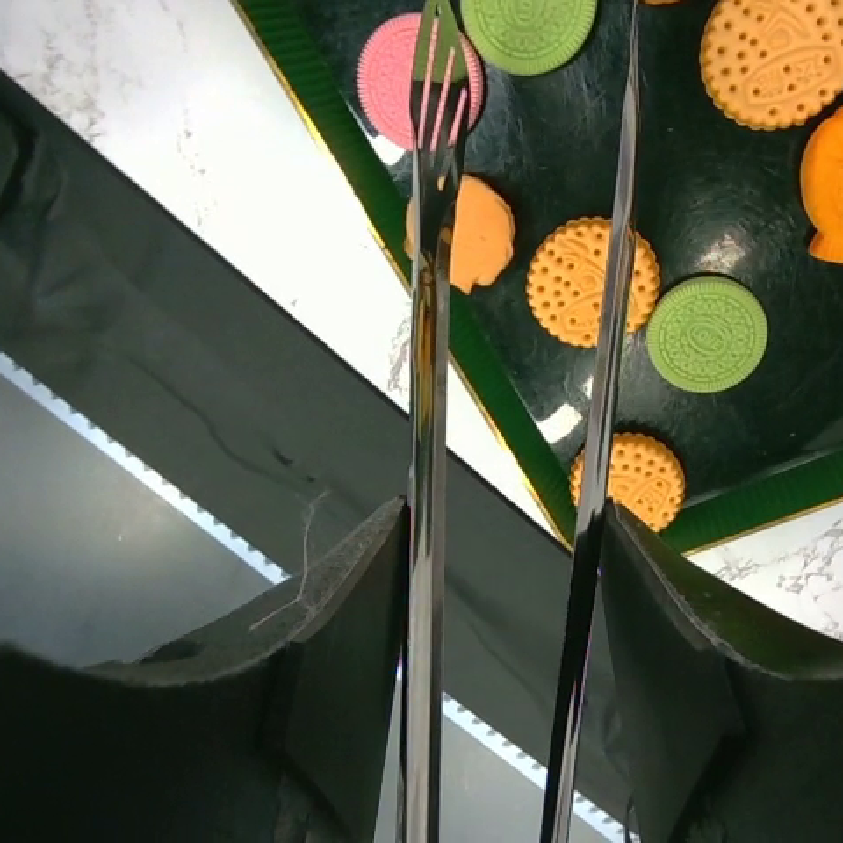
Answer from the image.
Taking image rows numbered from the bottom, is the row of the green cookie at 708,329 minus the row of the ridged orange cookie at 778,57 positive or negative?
Negative.

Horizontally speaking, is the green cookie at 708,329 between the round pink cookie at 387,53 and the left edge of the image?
No.

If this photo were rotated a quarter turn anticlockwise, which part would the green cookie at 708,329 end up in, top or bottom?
Top.

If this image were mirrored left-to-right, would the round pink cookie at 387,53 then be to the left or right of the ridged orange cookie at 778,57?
Right.

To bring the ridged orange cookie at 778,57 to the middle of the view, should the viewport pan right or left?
Right.

